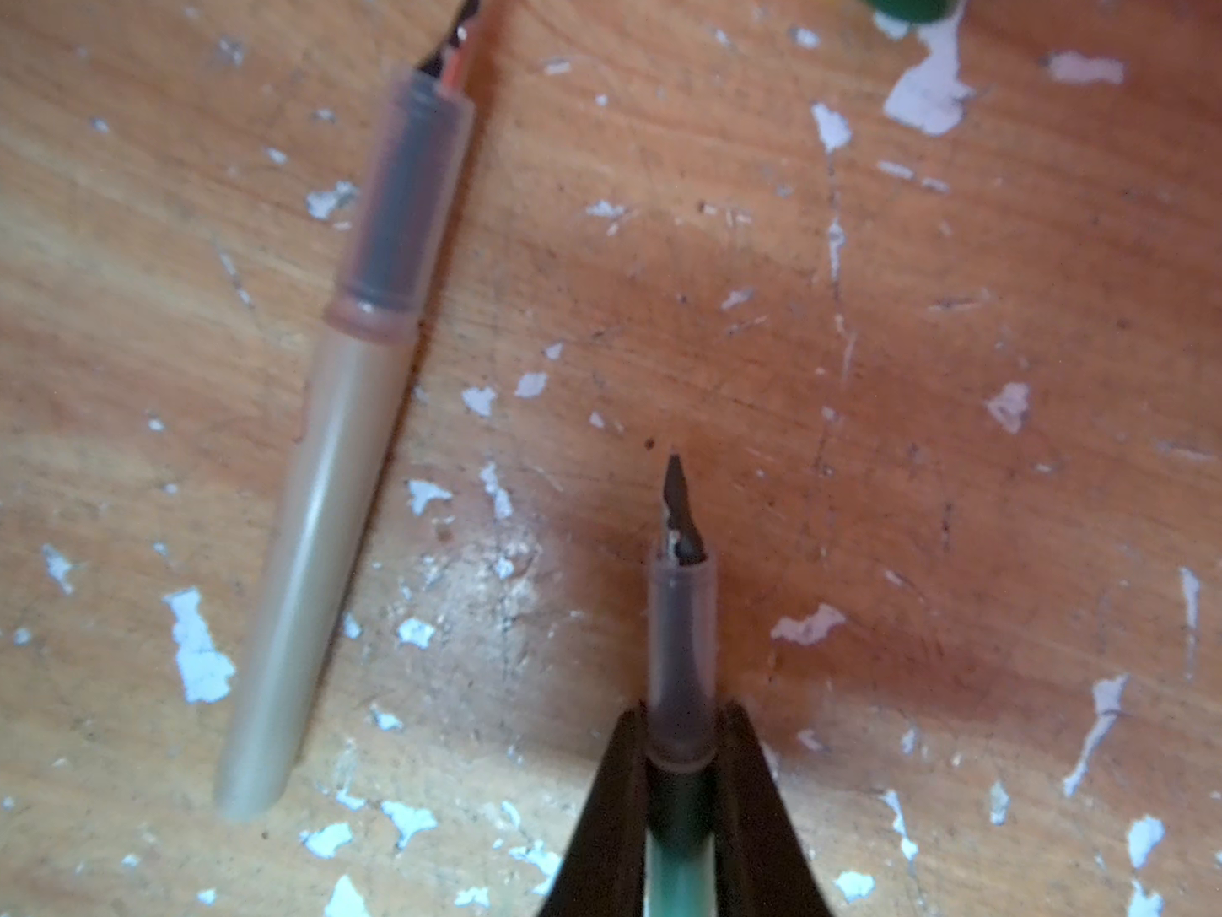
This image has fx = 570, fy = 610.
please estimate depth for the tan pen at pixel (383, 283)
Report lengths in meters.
Its depth is about 0.075 m.
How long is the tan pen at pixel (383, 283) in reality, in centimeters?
About 11.6 cm.
